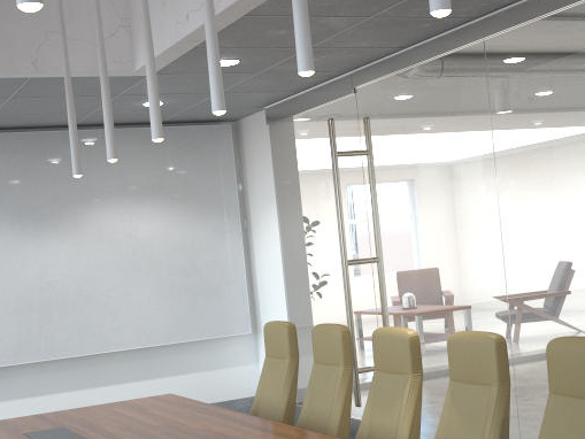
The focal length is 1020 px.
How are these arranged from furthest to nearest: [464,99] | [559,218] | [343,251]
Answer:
1. [343,251]
2. [464,99]
3. [559,218]

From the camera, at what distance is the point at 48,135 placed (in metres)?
11.1

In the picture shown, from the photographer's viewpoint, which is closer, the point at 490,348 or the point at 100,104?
the point at 490,348

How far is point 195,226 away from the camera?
38.6ft

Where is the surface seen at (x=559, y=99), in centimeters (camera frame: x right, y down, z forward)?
(183, -82, 704)

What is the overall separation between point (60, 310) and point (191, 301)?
150 cm

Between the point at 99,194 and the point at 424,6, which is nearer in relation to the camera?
the point at 424,6

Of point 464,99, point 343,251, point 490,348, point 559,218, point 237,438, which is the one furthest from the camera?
point 343,251

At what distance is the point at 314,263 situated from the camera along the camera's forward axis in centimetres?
1060

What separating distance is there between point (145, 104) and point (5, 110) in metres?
1.35

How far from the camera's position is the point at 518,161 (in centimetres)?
748

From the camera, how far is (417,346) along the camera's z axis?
18.7 feet

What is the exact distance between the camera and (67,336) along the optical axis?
11036 millimetres

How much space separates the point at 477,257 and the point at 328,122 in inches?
92.7

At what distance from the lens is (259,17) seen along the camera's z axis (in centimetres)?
703

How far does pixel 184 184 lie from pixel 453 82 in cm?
444

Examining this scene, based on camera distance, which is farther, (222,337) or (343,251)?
(222,337)

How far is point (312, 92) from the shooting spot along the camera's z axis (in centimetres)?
1031

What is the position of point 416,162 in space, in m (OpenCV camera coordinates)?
(1.06, -0.48, 8.71)

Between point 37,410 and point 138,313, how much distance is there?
152 centimetres

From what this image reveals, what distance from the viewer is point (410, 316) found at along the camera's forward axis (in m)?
8.96

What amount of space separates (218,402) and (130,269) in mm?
1939

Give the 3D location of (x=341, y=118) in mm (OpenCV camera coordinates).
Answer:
(474, -960, 9840)
